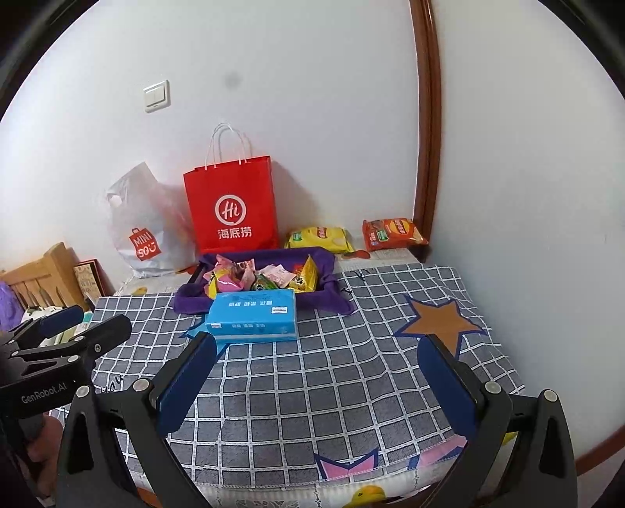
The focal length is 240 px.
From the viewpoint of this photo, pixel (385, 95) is 21.6 in away.
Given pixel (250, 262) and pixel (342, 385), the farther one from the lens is pixel (250, 262).
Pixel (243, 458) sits 8.8 in from the camera.
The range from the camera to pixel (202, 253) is 25.0 in.
